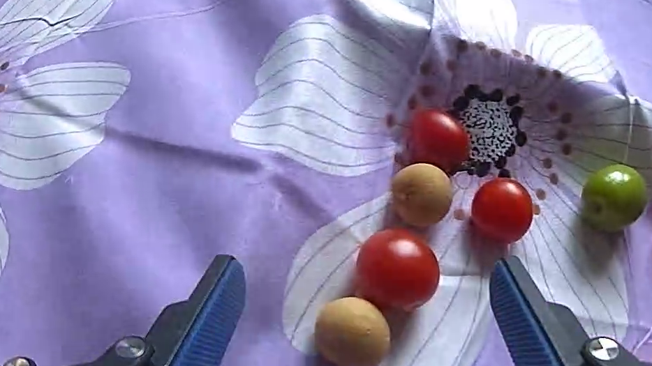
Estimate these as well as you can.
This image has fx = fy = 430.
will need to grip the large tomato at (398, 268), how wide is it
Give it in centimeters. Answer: 3.1 cm
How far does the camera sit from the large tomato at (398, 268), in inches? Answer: 5.8 in
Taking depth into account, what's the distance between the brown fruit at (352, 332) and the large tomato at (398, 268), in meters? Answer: 0.028 m
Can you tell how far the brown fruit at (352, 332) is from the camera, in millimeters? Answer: 135 mm
